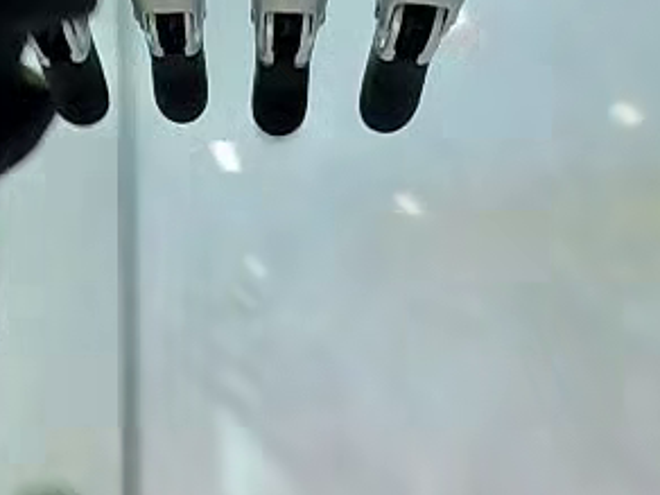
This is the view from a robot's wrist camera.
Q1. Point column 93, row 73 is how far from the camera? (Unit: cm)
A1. 17.6

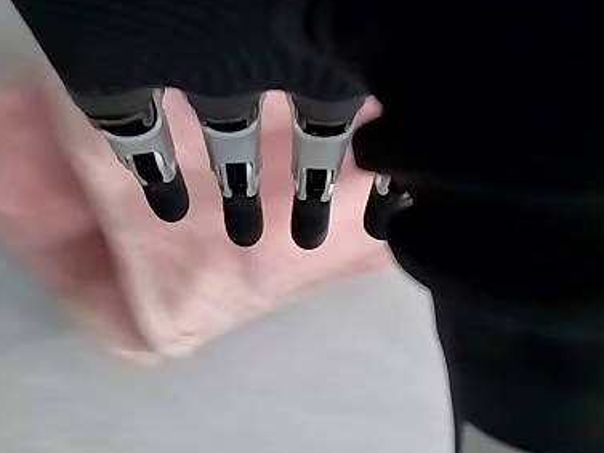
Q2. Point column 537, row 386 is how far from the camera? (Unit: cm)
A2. 6.0

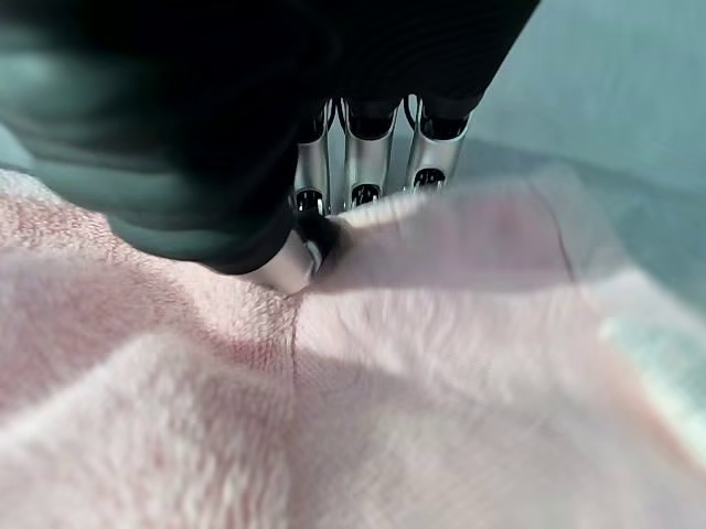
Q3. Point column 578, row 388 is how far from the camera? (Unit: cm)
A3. 12.2

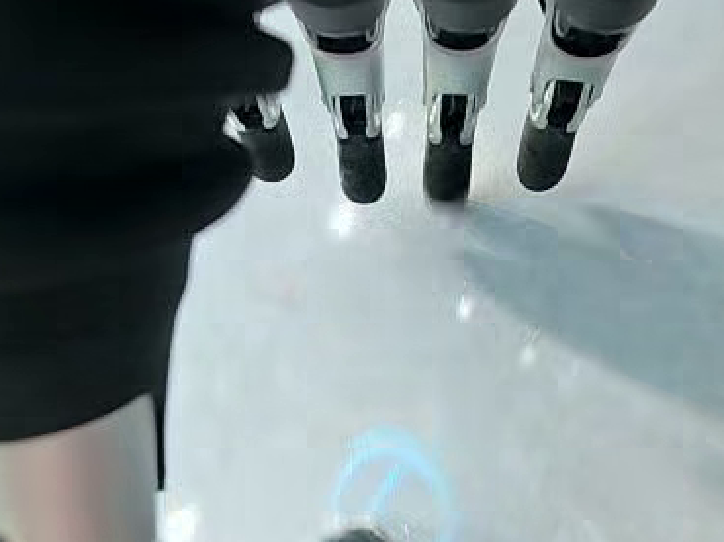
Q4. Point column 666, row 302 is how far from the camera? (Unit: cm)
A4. 17.0

